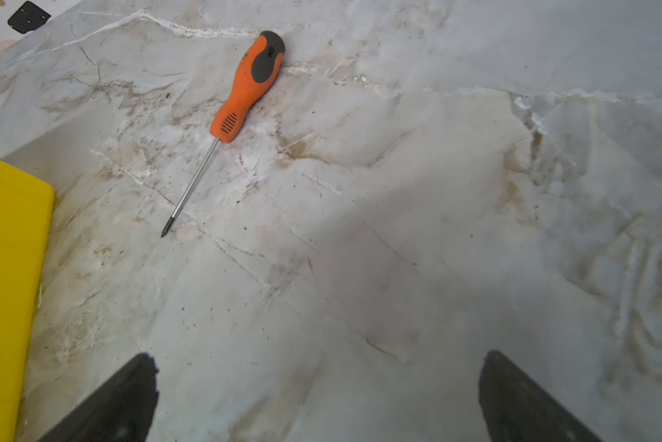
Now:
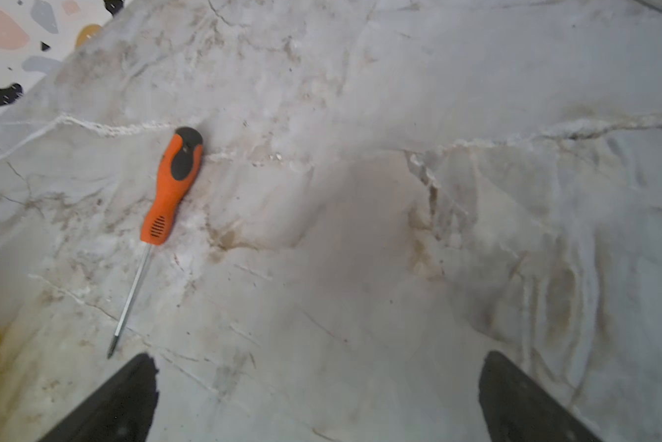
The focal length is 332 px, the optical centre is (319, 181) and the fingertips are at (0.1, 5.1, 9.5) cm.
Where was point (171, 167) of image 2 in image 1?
[251, 67]
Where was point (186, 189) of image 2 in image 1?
[261, 94]
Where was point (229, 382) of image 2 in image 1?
[282, 280]
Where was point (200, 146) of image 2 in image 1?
[281, 55]
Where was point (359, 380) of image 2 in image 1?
[424, 303]
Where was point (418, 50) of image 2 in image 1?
out of view
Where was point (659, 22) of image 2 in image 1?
out of view
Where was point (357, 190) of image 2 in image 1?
[448, 123]
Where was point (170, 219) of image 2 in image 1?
[241, 119]
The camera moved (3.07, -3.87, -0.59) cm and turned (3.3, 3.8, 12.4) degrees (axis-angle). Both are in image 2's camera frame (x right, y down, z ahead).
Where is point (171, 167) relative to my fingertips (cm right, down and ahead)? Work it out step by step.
Same point in image 1: (251, 67)
Lens distortion: small, but non-square pixels can throw off triangulation
Depth: about 24.0 cm
Right of the camera = (x - centre x) * depth / focal length = (171 - 319) * 24.0 / 332 = -10.7 cm
Down from the camera = (y - centre y) * depth / focal length = (167 - 181) * 24.0 / 332 = -1.0 cm
From the fingertips = (right, down, depth) - fingertips = (-10.7, -1.0, 24.0) - (0.1, 5.1, 9.5) = (-10.8, -6.1, 14.5) cm
Between the fingers? no
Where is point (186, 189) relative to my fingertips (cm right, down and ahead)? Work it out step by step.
Same point in image 1: (261, 94)
Lens distortion: small, but non-square pixels can throw off triangulation
Depth: about 25.0 cm
Right of the camera = (x - centre x) * depth / focal length = (186 - 319) * 25.0 / 332 = -10.0 cm
Down from the camera = (y - centre y) * depth / focal length = (189 - 181) * 25.0 / 332 = 0.6 cm
From the fingertips = (right, down, depth) - fingertips = (-10.0, 0.6, 25.0) - (0.1, 5.1, 9.5) = (-10.1, -4.5, 15.5) cm
Between the fingers? no
